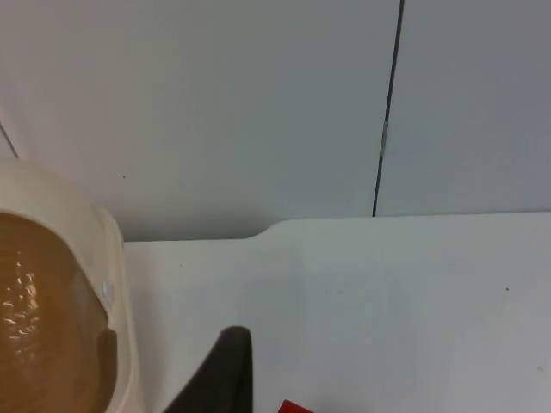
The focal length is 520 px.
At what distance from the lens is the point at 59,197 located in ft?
1.237

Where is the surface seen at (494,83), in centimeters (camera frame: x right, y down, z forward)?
(20.7, -13.1, 49.9)

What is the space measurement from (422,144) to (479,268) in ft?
0.496

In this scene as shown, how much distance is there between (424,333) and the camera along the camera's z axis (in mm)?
529

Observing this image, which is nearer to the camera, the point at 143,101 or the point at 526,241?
the point at 143,101

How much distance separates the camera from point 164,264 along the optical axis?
610mm

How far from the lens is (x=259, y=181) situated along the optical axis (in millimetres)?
601

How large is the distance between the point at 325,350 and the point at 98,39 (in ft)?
1.181

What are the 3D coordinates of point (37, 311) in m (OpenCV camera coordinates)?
(-0.151, 0.058, 0.337)

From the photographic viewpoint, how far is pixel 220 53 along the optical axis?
1.570 ft

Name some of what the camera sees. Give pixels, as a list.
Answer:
- block (297,406)

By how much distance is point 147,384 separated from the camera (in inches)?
20.02

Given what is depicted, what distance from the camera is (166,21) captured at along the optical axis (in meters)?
0.455

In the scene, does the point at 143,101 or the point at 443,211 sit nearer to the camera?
the point at 143,101

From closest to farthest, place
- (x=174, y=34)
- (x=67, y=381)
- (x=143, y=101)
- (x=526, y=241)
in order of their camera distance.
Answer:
(x=67, y=381)
(x=174, y=34)
(x=143, y=101)
(x=526, y=241)

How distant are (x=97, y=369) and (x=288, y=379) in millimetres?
198

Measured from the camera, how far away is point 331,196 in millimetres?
617

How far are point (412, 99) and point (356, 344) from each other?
0.248 m
